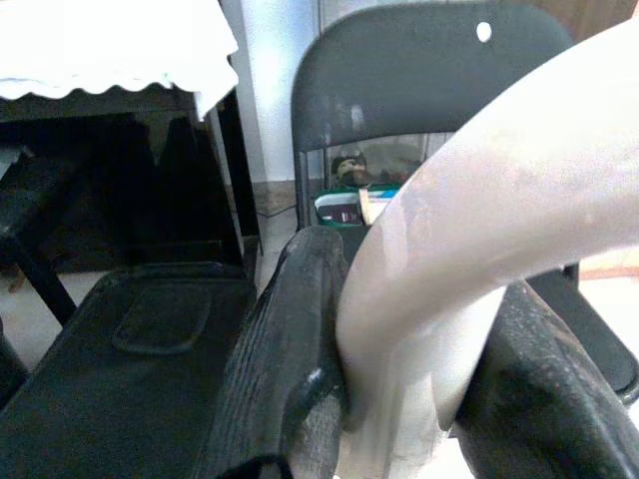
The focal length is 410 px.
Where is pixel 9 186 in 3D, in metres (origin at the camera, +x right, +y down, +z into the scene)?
(-0.553, -0.089, 0.715)

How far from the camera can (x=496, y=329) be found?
62mm

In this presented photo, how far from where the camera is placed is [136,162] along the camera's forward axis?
35.54 inches

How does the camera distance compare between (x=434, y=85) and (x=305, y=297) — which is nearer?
(x=305, y=297)

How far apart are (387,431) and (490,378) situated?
0.064ft

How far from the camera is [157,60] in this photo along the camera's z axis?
0.56m

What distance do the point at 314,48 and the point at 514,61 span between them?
0.28 meters

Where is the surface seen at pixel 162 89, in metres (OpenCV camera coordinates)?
(-0.236, -0.220, 0.600)

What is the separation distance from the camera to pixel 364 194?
104.8 cm

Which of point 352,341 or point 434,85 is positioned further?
point 434,85

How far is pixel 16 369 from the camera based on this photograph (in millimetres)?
803

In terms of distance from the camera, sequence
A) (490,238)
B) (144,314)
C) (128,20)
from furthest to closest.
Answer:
(144,314) → (128,20) → (490,238)

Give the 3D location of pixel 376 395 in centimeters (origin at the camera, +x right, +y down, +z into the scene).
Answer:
(0.9, 2.5, 6.3)

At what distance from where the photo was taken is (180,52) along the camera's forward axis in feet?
1.81

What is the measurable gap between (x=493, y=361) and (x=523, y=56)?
0.63 m

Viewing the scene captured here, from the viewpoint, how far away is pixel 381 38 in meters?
0.56

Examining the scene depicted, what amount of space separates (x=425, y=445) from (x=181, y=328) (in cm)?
81.1

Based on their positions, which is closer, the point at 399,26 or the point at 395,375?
the point at 395,375

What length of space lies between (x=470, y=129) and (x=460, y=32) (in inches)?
23.22

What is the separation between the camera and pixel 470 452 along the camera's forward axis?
6.7cm

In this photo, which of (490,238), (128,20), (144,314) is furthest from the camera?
(144,314)

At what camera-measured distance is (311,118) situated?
567 mm
